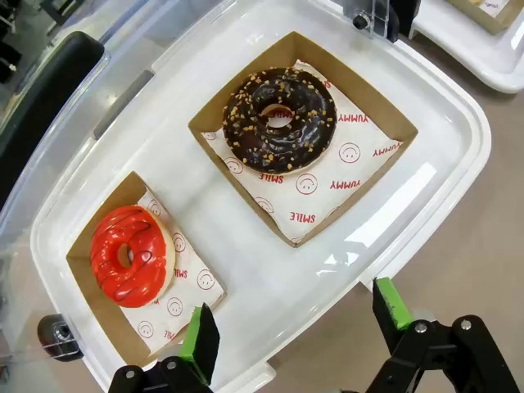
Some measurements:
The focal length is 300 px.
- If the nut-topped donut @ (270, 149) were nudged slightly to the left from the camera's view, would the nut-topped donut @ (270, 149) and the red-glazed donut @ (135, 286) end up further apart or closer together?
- closer together
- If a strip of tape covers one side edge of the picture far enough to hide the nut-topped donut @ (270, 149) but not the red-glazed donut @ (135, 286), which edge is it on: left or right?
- right
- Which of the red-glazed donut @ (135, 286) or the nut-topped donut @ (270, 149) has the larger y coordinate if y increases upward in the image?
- the nut-topped donut
